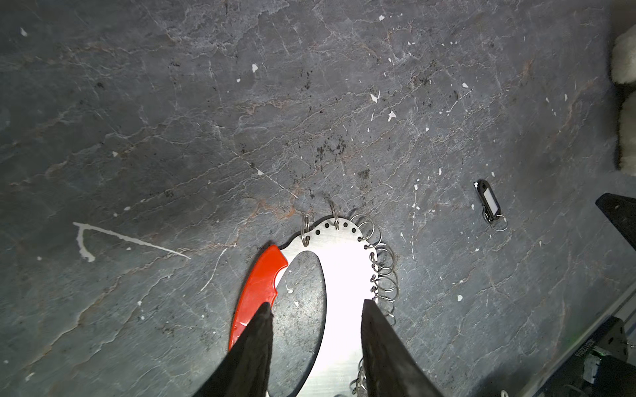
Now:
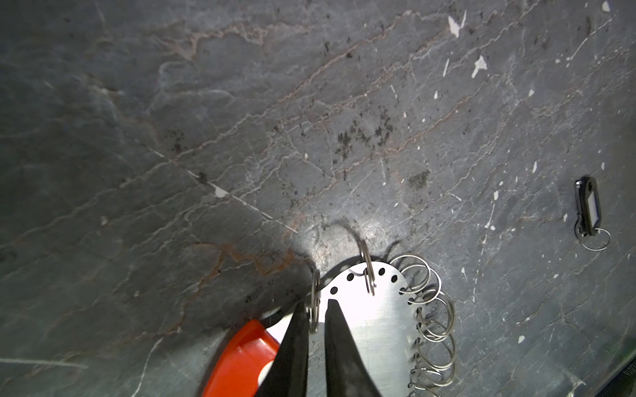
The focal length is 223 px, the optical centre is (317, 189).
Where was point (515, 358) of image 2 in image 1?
[458, 314]
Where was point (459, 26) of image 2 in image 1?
[377, 97]
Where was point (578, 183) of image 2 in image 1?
[476, 183]
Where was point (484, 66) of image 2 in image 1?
[394, 116]
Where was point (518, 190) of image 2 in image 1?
[431, 185]
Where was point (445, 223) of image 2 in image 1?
[384, 201]
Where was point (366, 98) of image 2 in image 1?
[330, 131]
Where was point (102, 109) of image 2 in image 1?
[215, 133]
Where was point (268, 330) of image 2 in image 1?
[281, 251]
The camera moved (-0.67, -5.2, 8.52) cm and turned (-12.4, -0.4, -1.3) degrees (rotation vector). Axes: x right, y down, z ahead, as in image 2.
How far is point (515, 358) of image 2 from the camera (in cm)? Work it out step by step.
Same point in image 1: (458, 314)
Lens distortion: small, but non-square pixels can throw off triangulation
Depth ~ 18.2 cm
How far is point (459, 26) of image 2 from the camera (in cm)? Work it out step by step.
Same point in image 1: (377, 97)
Lens distortion: small, but non-square pixels can throw off triangulation
Depth ~ 10.5 cm
